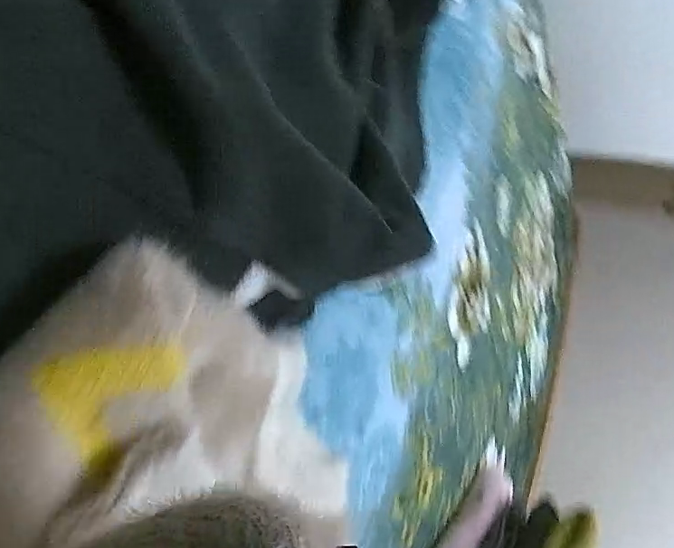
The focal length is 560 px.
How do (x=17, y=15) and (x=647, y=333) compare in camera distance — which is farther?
(x=647, y=333)

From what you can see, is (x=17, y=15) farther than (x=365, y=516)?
No

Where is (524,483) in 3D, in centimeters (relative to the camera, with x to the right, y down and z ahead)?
(46.7, 48.7, 123.0)

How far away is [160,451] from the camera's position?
0.504ft

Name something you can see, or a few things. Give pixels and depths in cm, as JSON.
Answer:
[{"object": "fuzzy beige sweater", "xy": [80, 522], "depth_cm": 13.1}, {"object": "dark green garment", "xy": [10, 71], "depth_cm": 13.2}]

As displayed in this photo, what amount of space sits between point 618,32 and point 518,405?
1.179m

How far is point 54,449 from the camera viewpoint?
5.19 inches

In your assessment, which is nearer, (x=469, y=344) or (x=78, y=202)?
(x=78, y=202)

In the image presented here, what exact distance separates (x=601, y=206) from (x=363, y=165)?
350.6cm

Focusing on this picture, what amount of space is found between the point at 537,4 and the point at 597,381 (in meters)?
2.124

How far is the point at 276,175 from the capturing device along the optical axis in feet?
0.672

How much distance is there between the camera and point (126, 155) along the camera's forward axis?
168 millimetres

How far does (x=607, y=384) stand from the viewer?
2.609m

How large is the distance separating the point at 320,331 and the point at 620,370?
273.5 centimetres

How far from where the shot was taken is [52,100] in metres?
0.145

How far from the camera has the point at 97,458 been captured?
14.1cm

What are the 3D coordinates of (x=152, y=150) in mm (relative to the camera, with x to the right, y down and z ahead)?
(-59, -43, 175)

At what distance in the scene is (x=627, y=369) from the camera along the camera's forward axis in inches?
102.63
